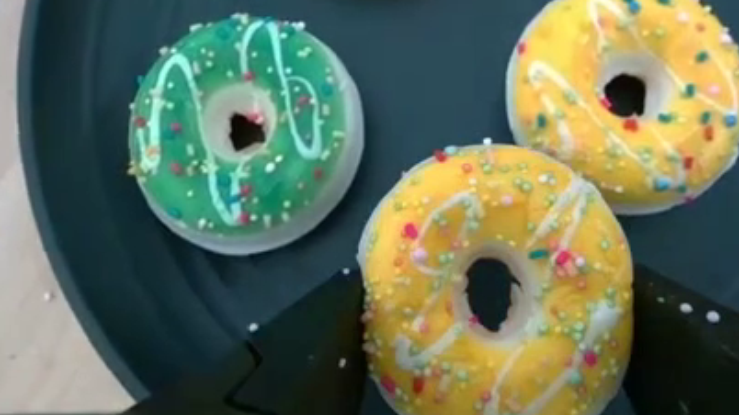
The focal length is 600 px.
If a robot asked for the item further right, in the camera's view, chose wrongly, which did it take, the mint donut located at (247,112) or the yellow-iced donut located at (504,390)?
the mint donut
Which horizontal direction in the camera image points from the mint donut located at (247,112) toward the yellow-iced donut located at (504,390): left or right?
right
